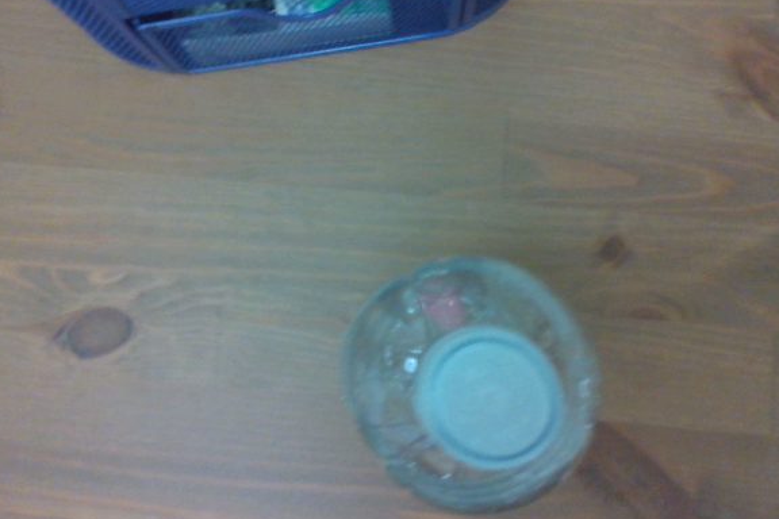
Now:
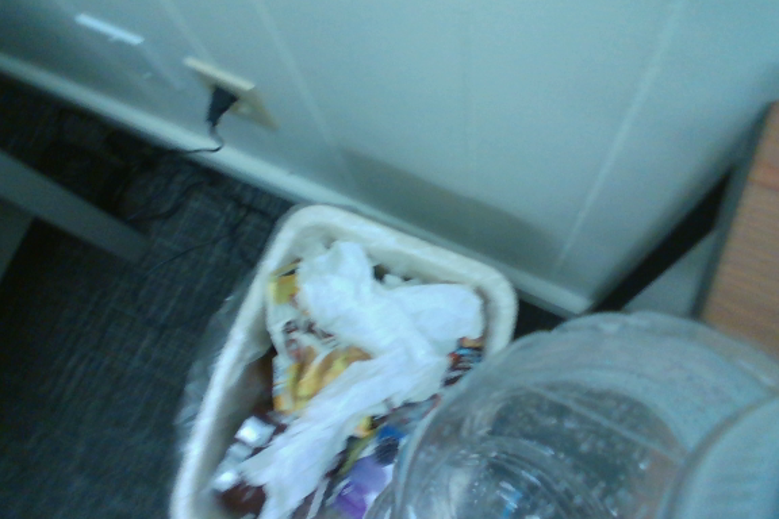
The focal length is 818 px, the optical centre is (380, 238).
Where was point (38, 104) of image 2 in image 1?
out of view
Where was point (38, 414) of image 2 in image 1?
out of view
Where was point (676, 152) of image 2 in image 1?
out of view
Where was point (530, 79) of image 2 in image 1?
out of view
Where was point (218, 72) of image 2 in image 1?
out of view
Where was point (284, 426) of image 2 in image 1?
out of view
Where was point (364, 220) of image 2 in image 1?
out of view
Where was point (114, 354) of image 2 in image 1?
out of view
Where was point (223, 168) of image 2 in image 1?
out of view
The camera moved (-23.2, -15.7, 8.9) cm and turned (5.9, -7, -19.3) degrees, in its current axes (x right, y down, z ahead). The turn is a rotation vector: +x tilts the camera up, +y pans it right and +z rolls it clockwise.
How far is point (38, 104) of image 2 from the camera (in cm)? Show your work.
Same point in image 1: out of view, so can't triangulate
Depth ≈ 113.2 cm
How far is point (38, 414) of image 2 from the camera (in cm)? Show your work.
Same point in image 1: out of view, so can't triangulate
Depth ≈ 100.6 cm
